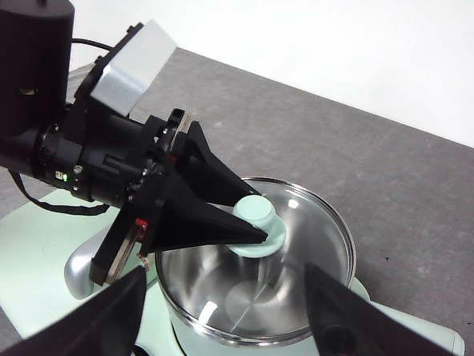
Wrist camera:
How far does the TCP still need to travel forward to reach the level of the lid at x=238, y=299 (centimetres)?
14.5
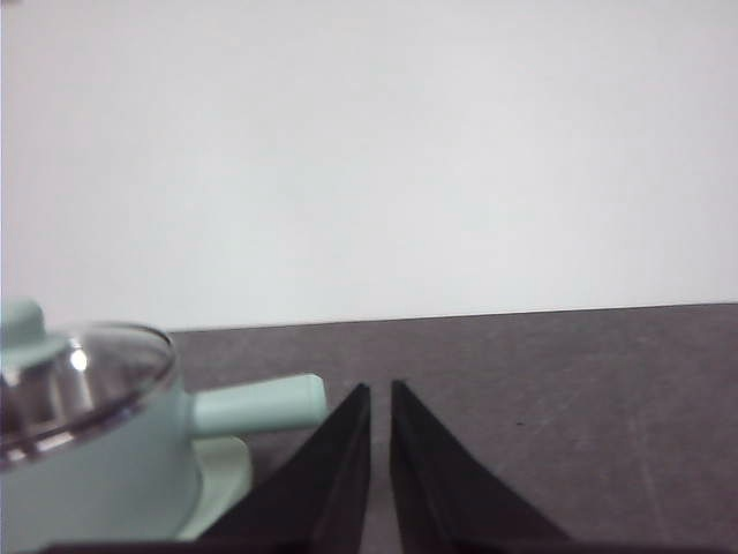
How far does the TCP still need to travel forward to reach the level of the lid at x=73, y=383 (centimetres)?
15.9
